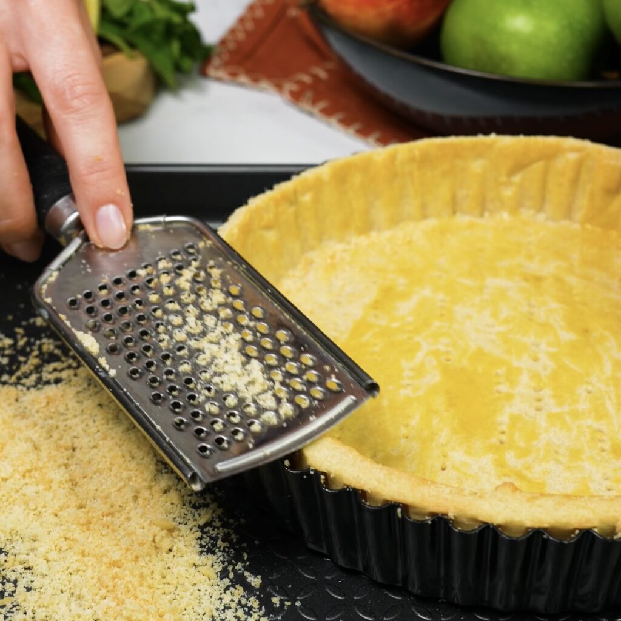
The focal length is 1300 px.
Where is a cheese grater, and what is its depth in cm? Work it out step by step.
Pixel: (188, 337)
Edge pixels: (17, 131), (310, 439)
Size in the image = √((310 − 17)² + (439 − 131)²) = 425 px
True size ≈ 13.5 cm
Distance from the camera = focal length × true size ÷ size in the image = 1300 × 13.5 ÷ 425 = 41.3 cm
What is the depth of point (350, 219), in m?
0.510
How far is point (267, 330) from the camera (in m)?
0.416
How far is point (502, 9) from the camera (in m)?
0.532
